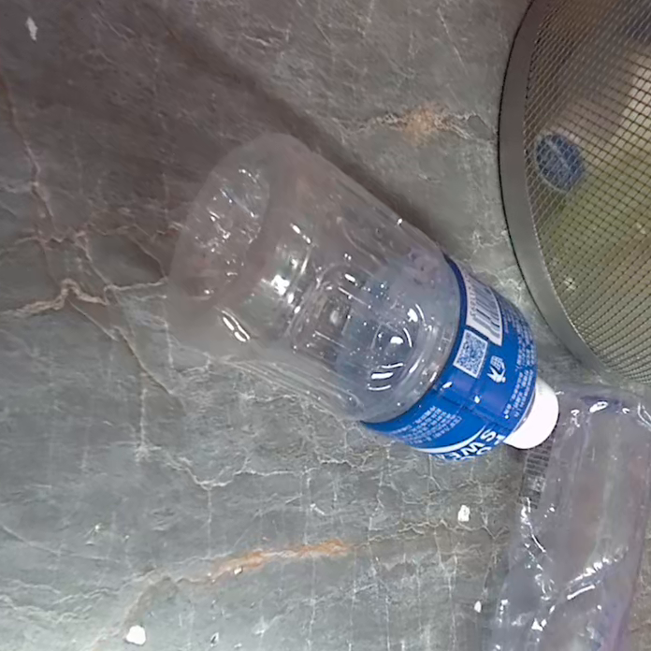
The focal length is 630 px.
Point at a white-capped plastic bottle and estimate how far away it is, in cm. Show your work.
Pixel: (558, 617)
Edges: (496, 601), (626, 626)
Span in pixels = sqrt((626 - 496)^2 + (626 - 601)^2) = 132 px
Actual span ≈ 5.6 cm
Depth = focal length * actual span / span in pixels = 630 * 5.6 / 132 = 26.7 cm
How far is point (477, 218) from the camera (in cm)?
28.2
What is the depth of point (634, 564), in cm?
26.8
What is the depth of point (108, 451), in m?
0.20
